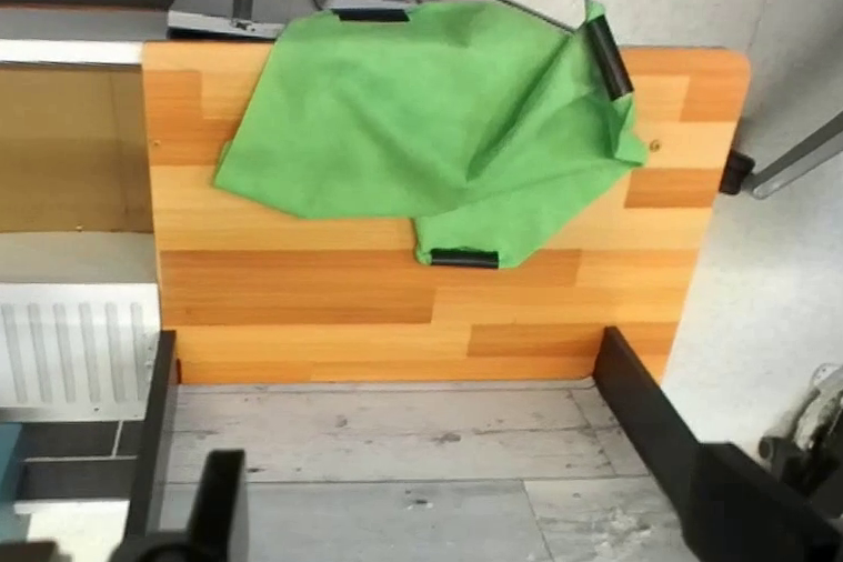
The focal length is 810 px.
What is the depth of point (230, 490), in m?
0.137
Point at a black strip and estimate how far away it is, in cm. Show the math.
Position in the image: (473, 259)
Endpoints: (430, 256), (497, 260)
Apparent size = sqrt((497 - 430)^2 + (260 - 256)^2) = 67 px
Real size ≈ 5.0 cm
Distance from the camera = focal length * real size / apparent size = 810 * 5.0 / 67 = 60.4 cm
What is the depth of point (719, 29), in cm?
102.7
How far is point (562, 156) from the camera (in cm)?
55.7
